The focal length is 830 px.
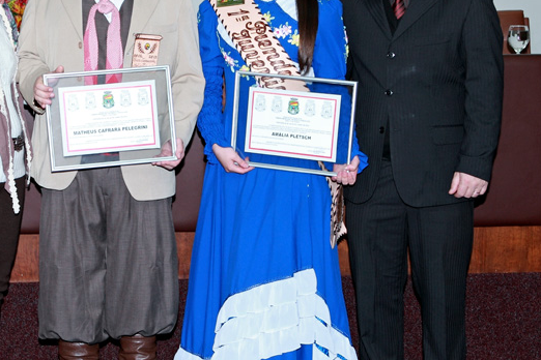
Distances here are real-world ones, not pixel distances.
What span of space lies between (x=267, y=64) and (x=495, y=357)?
61.6 inches

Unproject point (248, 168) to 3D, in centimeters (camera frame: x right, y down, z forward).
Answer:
(-6, -3, 235)

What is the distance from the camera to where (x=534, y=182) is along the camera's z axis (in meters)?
3.26

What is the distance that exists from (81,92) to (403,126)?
92 cm

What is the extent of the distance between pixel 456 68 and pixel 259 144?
622 millimetres

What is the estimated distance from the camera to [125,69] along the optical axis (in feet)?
7.22

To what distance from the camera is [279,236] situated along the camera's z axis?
237cm

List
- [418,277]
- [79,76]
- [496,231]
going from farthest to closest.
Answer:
[496,231] → [418,277] → [79,76]

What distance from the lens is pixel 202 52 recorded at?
239 centimetres

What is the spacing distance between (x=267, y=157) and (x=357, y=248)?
0.45 meters

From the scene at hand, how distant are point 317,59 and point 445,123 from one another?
42 cm

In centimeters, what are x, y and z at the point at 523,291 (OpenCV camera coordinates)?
(96, 42, 325)

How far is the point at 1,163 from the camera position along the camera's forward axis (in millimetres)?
2276

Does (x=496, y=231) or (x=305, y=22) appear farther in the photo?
(x=496, y=231)

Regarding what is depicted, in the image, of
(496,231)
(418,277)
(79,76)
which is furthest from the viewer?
(496,231)

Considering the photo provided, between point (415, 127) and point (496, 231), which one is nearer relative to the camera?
point (415, 127)

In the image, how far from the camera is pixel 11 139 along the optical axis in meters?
2.26

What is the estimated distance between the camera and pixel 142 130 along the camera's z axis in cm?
225

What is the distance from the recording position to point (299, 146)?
90.9 inches

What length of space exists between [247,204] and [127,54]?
54cm

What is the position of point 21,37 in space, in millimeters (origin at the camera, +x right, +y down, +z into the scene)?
(-714, -409, 2323)

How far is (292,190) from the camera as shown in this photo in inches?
93.8
